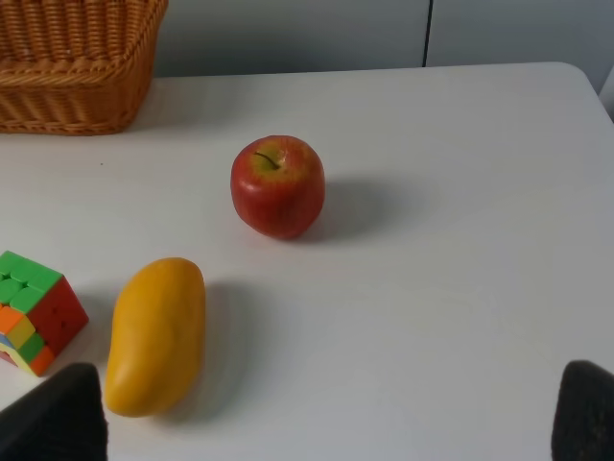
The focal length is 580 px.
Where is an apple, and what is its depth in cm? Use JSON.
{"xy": [278, 187], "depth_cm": 44.9}
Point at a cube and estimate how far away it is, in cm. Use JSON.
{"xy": [43, 314], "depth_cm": 40.1}
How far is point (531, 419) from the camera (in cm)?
39.2
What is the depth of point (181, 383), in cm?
38.1
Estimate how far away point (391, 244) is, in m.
0.494
